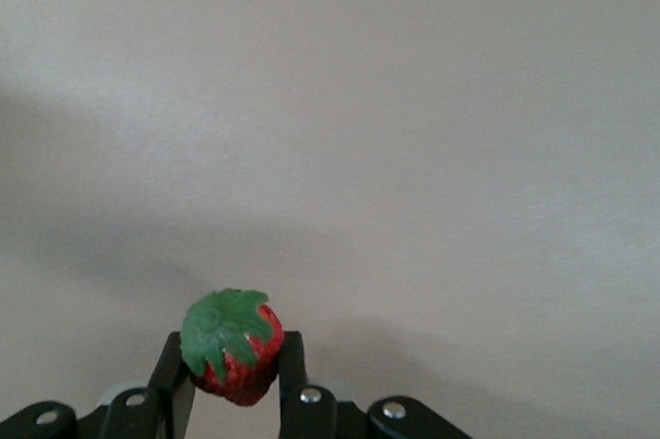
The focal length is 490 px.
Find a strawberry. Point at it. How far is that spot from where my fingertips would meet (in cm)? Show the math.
Where the fingertips would meet: at (235, 358), depth ≈ 16.4 cm
Strawberry: at (232, 335), depth ≈ 14.2 cm
Forward = object depth - fingertip depth = 14.2 - 16.4 = -2.2 cm
Right of the fingertips ≈ 0.1 cm
Down from the fingertips ≈ -1.5 cm
Distance = √(forward² + right² + down²) = √((-2.2)² + 0.1² + (-1.5)²) = 2.7 cm
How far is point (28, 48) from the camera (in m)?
0.282
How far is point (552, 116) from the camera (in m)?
0.205
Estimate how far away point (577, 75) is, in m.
0.204
